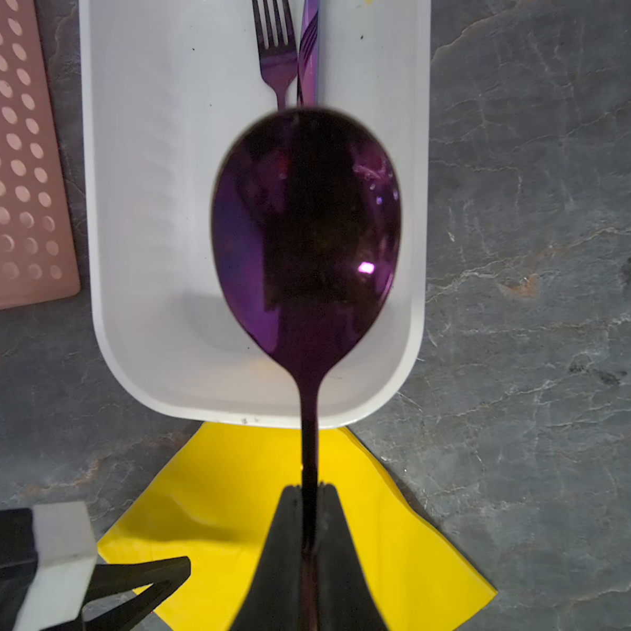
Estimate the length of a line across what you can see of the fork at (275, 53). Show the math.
Real span ≈ 2.3 cm
Opposite edges: (259, 56), (297, 51)
Span in pixels = √((297 − 259)² + (56 − 51)²) = 38 px
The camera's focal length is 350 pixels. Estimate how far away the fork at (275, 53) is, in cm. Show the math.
Depth = focal length × real span / span in pixels = 350 × 2.3 / 38 = 21.2 cm
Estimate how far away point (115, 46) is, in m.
0.181
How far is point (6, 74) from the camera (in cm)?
21.3
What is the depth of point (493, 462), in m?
0.214
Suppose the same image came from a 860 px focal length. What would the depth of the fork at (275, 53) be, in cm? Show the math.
Depth = focal length × real span / span in pixels = 860 × 2.3 / 38 = 52.1 cm
